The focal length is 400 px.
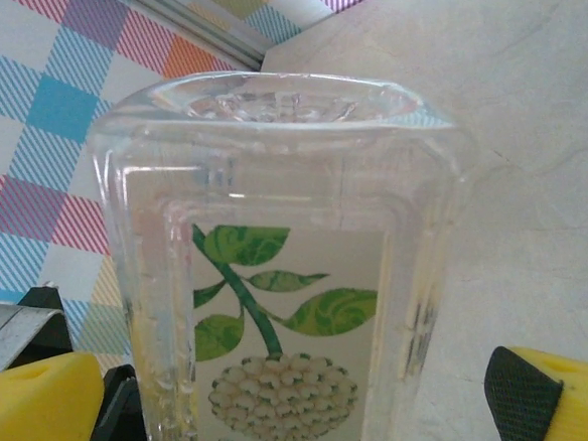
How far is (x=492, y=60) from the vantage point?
14.95 inches

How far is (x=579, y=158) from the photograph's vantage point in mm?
299

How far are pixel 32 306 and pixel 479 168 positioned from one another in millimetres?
354

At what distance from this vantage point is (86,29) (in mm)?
657

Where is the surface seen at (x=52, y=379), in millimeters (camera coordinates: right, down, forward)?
(-46, 30, 74)

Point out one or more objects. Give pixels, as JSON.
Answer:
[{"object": "clear plastic bottle", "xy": [282, 280]}]

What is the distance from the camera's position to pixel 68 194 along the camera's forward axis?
2.157ft

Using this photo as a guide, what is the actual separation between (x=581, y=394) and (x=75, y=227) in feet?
2.40

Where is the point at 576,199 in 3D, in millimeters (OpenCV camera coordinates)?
(208, -15, 292)

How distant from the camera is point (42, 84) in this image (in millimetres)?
625

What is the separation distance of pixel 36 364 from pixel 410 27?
520mm

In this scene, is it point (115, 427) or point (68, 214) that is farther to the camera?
point (68, 214)

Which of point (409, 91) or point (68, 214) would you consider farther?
point (68, 214)

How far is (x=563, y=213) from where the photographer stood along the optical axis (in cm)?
29.7

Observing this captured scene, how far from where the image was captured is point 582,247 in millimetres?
281

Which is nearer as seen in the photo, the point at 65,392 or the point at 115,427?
the point at 65,392

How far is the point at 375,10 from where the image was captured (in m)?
0.55

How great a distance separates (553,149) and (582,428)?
1.014 feet
